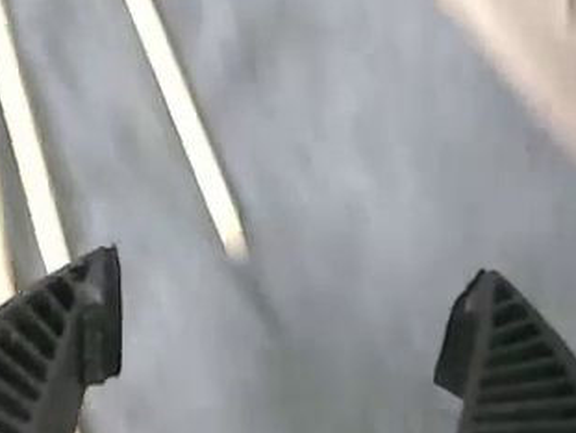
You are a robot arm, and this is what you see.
nearer the camera? the spot at x=75, y=313 or the spot at x=560, y=228
the spot at x=75, y=313
What's the 3D distance the spot at x=236, y=187 to the spot at x=560, y=228, in cm?
8.3 centimetres
Check: the spot at x=336, y=359 nearer than 10 centimetres to camera?
no
How far does the spot at x=236, y=187 lie from the point of view of this shot, in cm?
20.2 centimetres
What depth would a depth sensor at the camera report for the spot at x=276, y=308, in cm?
20.3 centimetres
